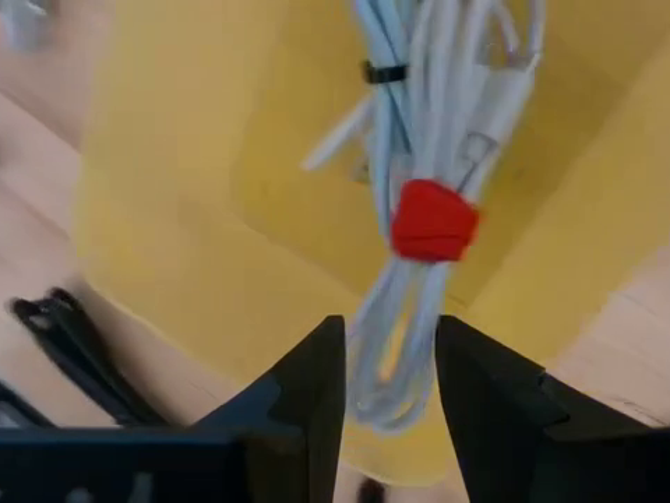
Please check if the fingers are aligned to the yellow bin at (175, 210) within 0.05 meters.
nope
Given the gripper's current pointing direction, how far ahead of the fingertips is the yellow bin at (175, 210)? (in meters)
0.093 meters ahead.
